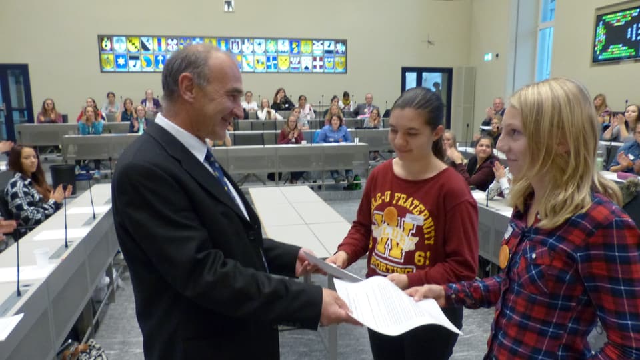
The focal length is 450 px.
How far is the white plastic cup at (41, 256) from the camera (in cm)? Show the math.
Opposite edges: (41, 247), (41, 267)
Physical size ≈ 9.2 cm
Size in pixels = 267 − 247 = 20 px
Distance = focal length × physical size / size in pixels = 450 × 9.2 / 20 = 207.0 cm
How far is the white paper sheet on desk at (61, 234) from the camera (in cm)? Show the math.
Opposite edges: (33, 236), (87, 232)
Physical size ≈ 32.5 cm
Size in pixels = √((87 − 33)² + (236 − 232)²) = 54 px
Distance = focal length × physical size / size in pixels = 450 × 32.5 / 54 = 270.8 cm
